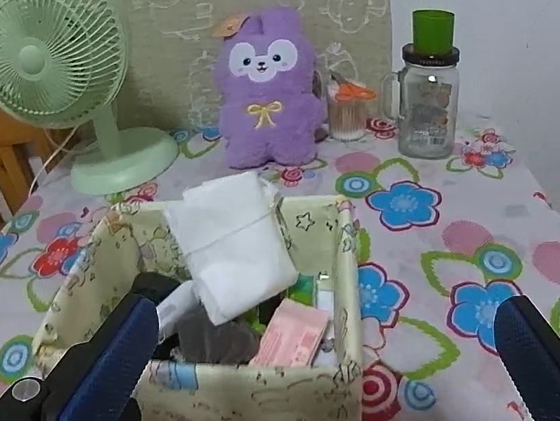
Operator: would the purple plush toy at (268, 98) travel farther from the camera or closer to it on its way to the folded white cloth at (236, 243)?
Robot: Closer.
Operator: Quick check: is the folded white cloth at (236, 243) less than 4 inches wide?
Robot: Yes.
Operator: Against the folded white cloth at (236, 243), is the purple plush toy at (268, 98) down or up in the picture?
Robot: Up.
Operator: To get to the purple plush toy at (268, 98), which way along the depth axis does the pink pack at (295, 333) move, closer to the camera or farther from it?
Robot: Farther.
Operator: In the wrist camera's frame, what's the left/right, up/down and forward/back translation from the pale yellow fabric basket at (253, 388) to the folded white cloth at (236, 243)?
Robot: 0.9 inches left; 2.4 inches up; 3.3 inches forward.
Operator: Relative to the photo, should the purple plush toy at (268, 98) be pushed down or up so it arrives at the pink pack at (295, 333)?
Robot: Down.
